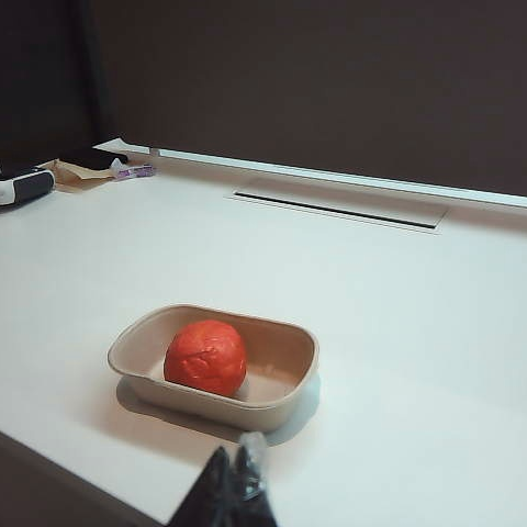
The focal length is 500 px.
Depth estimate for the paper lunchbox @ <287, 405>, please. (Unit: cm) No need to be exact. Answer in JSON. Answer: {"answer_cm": 40}
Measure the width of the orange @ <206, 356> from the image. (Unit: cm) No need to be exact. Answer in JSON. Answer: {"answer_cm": 7}
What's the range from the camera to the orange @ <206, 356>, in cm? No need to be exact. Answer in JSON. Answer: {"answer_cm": 42}
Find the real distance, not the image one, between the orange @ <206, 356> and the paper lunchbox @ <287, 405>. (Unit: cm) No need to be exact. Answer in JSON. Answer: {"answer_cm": 8}
